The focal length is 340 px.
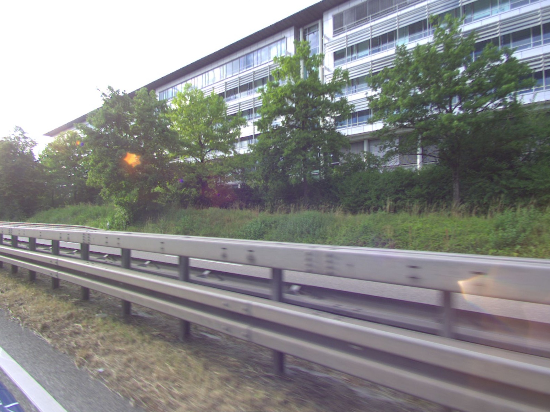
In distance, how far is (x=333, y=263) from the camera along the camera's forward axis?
37.4ft

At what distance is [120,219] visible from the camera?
3023cm

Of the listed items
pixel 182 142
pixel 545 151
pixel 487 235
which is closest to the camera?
pixel 487 235

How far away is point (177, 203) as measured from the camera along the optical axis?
35634mm

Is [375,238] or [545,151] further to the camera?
[545,151]

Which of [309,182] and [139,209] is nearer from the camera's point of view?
[309,182]

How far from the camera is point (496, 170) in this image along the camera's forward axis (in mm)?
21363

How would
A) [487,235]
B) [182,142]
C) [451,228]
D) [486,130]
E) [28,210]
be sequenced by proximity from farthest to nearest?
1. [28,210]
2. [182,142]
3. [486,130]
4. [451,228]
5. [487,235]

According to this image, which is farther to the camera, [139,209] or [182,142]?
[182,142]

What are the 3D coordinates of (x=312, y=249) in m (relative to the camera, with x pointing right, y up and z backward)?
(1.81, -2.07, -16.79)

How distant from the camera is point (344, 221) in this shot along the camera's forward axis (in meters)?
18.1

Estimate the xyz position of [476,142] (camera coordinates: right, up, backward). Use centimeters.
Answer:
(1096, 337, -1939)

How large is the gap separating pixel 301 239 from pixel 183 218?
36.8ft

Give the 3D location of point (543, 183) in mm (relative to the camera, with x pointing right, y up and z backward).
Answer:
(13639, 1092, -18260)

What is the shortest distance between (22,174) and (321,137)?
156 feet

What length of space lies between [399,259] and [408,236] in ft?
4.58

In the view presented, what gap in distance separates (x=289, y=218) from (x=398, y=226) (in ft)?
20.4

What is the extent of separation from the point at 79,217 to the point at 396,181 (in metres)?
31.0

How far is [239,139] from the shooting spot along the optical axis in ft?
109

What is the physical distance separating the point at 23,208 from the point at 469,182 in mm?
57106

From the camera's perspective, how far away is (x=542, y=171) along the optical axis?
62.4ft

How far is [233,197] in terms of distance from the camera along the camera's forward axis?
33.7m

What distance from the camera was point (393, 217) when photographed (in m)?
16.8
